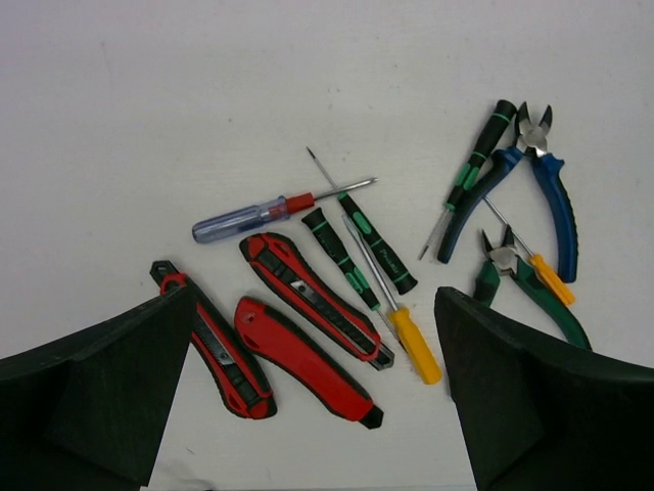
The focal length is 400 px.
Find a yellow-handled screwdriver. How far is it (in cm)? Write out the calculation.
Position in the image: (412, 340)
Opposite edges: (344, 214), (435, 383)
Size in pixels = √((435 - 344)² + (383 - 214)²) = 192 px
True size ≈ 15.8 cm
Depth = focal length · true size / size in pixels = 400 · 15.8 / 192 = 32.9 cm
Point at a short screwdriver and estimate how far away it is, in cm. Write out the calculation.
Position in the image: (252, 217)
Opposite edges: (193, 235), (376, 179)
Size in pixels = √((376 - 193)² + (235 - 179)²) = 191 px
True size ≈ 15.6 cm
Depth = focal length · true size / size in pixels = 400 · 15.6 / 191 = 32.7 cm
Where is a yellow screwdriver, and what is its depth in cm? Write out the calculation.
Position in the image: (546, 273)
Opposite edges: (484, 198), (571, 303)
Size in pixels = √((571 - 484)² + (303 - 198)²) = 136 px
True size ≈ 11.3 cm
Depth = focal length · true size / size in pixels = 400 · 11.3 / 136 = 33.2 cm
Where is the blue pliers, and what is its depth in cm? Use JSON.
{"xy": [529, 143], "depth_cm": 31.9}
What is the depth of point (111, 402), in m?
0.094
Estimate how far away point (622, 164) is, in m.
0.336
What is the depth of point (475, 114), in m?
0.334
